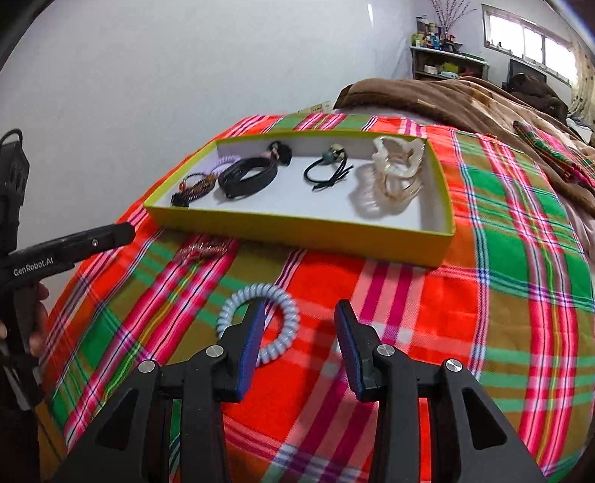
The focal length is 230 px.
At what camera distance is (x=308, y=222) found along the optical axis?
0.144m

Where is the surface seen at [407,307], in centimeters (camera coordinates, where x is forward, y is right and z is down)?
(12.5, 6.6, 3.9)

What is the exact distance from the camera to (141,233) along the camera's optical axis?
22.6cm

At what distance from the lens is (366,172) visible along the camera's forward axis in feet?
0.727

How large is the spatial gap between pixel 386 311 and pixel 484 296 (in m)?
0.072

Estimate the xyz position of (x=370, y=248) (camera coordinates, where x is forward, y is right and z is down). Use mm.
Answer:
(144, 47, 5)

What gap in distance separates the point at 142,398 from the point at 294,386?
0.080 m

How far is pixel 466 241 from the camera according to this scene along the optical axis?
14.5 cm

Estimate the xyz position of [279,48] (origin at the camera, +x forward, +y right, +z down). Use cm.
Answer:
(79.8, -8.3, -89.8)

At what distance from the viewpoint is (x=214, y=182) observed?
0.841 feet

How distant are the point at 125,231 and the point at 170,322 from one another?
8.0 cm

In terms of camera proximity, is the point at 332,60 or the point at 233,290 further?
the point at 332,60

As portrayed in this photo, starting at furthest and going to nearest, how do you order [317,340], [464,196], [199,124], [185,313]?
[199,124] → [464,196] → [185,313] → [317,340]

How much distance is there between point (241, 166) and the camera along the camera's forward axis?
9.88 inches

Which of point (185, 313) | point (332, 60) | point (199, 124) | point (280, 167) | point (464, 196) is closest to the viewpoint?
point (185, 313)

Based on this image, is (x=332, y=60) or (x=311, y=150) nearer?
(x=311, y=150)

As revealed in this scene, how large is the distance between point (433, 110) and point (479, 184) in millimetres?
263

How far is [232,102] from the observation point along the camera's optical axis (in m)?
0.825

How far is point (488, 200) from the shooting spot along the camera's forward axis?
17.0 cm

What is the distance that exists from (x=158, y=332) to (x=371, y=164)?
25.2 cm

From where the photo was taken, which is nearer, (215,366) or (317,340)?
(215,366)

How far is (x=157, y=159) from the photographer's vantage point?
2.405 ft

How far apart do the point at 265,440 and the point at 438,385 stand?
0.087 metres
